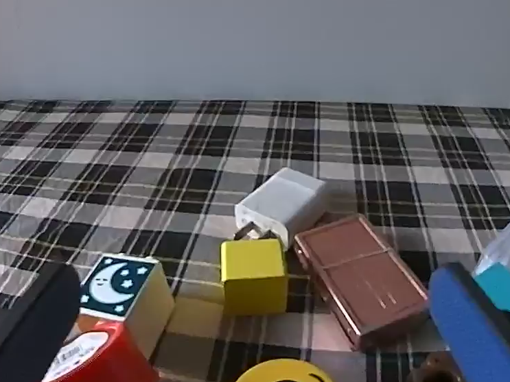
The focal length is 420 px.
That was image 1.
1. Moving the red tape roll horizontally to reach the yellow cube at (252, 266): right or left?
Right.
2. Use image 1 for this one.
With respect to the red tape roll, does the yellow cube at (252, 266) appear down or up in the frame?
Up.
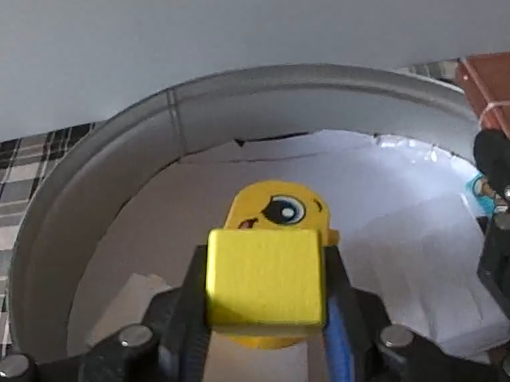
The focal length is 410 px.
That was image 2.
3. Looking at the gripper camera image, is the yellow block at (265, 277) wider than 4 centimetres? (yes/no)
No.
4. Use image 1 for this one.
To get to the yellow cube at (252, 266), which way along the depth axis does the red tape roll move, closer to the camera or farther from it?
Farther.
